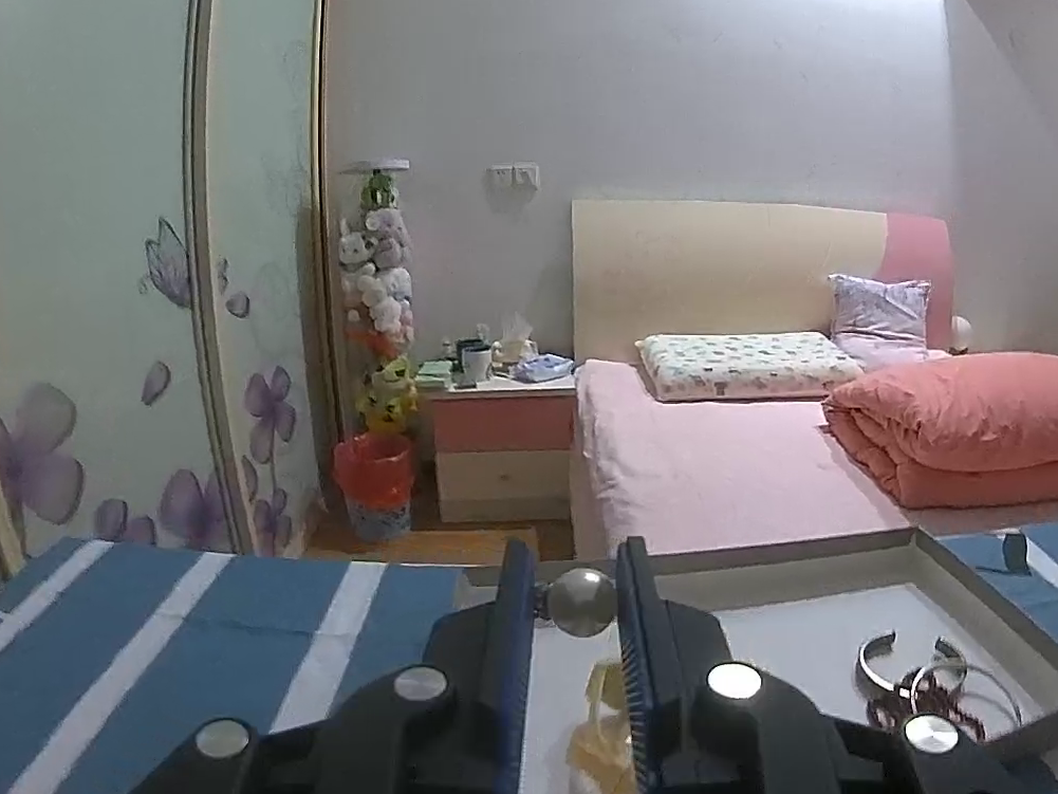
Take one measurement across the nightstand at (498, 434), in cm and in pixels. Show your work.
Real span ≈ 46.3 cm
Edge pixels: (498, 378), (500, 521)
Span in the image = sqrt((500 - 498)^2 + (521 - 378)^2) = 143 px
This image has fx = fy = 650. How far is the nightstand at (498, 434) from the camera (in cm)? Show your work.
Distance = focal length * real span / span in the image = 650 * 46.3 / 143 = 210.5 cm
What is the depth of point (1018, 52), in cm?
204.1
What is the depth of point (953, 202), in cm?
219.9
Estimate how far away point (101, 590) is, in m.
0.38
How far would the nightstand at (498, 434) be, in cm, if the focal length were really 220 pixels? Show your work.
Distance = focal length * real span / span in the image = 220 * 46.3 / 143 = 71.2 cm
